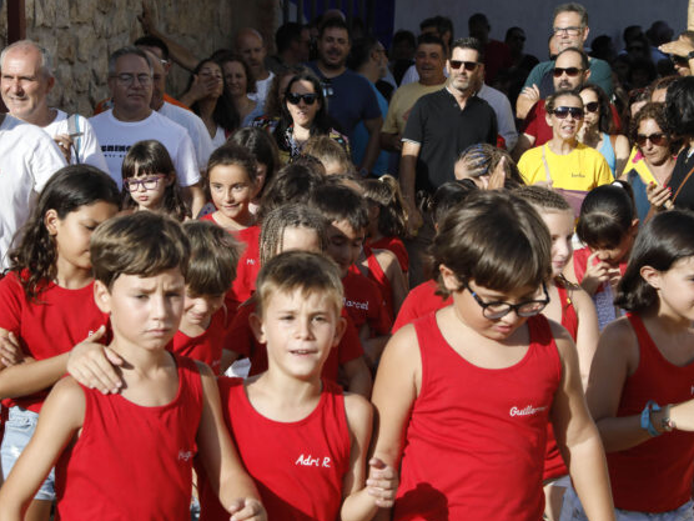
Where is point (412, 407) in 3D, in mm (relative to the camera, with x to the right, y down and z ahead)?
(178, 401, 2619)

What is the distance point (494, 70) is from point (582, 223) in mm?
6787

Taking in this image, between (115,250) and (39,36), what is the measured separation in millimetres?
4232

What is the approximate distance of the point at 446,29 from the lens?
9.46 metres

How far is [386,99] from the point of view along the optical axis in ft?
28.9

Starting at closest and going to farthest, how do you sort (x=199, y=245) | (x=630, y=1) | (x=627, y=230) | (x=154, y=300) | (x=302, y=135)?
1. (x=154, y=300)
2. (x=199, y=245)
3. (x=627, y=230)
4. (x=302, y=135)
5. (x=630, y=1)

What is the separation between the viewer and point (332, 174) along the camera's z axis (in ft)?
16.2

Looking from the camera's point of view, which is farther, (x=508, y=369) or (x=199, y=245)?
(x=199, y=245)

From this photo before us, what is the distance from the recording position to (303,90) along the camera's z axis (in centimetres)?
606

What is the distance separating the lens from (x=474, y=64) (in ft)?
21.0

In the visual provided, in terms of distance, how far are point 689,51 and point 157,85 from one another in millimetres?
3714

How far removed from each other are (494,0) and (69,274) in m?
12.1

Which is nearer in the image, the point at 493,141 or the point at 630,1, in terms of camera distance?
the point at 493,141

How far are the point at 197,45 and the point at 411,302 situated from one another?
6217 millimetres

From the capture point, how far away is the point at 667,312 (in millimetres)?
3016

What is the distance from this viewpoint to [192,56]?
26.3 ft

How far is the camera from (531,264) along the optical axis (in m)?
2.47

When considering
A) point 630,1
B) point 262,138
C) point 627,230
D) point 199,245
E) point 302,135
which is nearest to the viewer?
point 199,245

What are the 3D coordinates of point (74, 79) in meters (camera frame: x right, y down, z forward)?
(-1.91, -1.27, 6.77)

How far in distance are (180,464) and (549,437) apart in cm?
130

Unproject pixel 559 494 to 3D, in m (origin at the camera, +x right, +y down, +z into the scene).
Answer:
(0.79, 0.87, 3.57)

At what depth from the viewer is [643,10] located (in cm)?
1460

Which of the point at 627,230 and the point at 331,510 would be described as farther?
the point at 627,230
